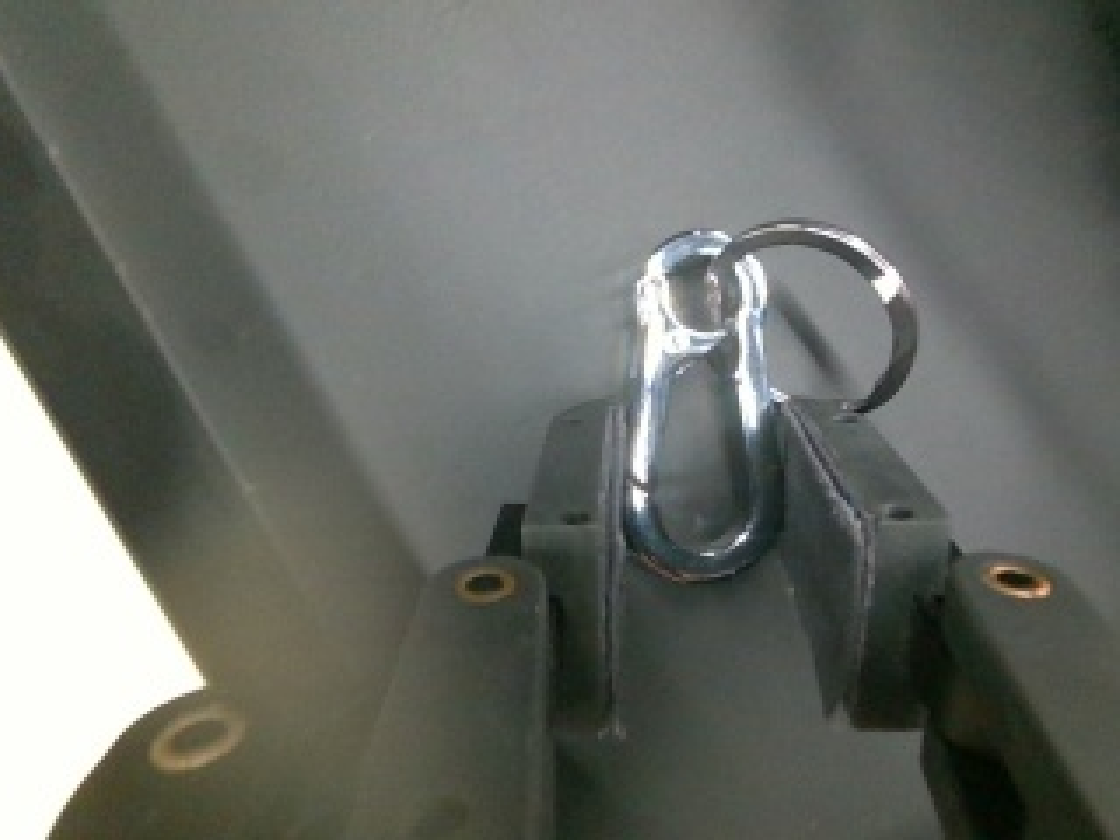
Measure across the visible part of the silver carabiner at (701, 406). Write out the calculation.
Physical size: about 1.7 cm
Edges: (631, 406), (771, 406)
Size in the image = 771 - 631 = 140 px
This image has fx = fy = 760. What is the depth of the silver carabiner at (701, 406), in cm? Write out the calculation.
Depth = focal length * physical size / size in the image = 760 * 1.7 / 140 = 9.2 cm
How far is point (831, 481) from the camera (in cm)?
8.1
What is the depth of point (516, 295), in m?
0.113
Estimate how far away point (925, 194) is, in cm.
11.6
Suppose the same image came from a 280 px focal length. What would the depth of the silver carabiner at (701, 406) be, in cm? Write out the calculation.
Depth = focal length * physical size / size in the image = 280 * 1.7 / 140 = 3.4 cm
